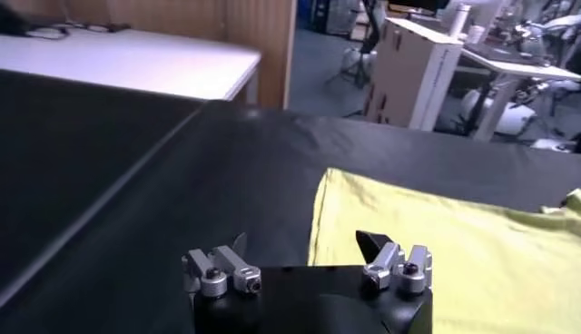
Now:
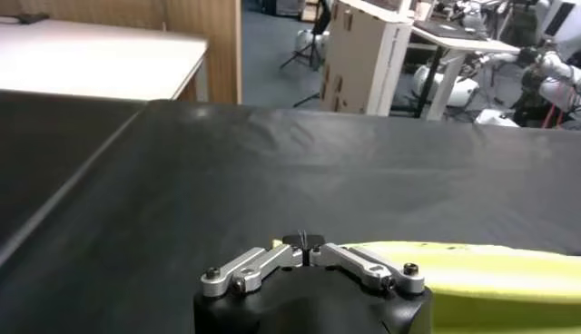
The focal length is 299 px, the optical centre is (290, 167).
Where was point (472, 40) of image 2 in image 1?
[528, 65]
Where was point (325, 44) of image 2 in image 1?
[372, 63]
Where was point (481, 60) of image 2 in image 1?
[539, 86]
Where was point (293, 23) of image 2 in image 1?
[342, 41]
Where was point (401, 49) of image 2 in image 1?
[449, 70]
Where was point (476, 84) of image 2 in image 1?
[532, 112]
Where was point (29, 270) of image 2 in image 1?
[110, 222]
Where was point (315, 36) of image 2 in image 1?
[362, 55]
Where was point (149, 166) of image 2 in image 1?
[205, 154]
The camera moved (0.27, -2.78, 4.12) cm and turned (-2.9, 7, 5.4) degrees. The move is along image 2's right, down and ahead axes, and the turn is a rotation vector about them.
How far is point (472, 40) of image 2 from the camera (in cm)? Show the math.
Match in image 1: (528, 65)
Lens distortion: small
Without the rotation = (528, 65) rotated by (2.9, -7, -5.4) degrees = (467, 38)
Disparity in x = 467 - 472 = -5 px, too small to triangulate
Depth: about 137.1 cm
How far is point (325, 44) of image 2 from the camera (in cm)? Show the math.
Match in image 1: (372, 63)
Lens distortion: small
Without the rotation = (372, 63) rotated by (2.9, -7, -5.4) degrees = (324, 43)
Disparity in x = 324 - 325 = -1 px, too small to triangulate
Depth: about 364.1 cm
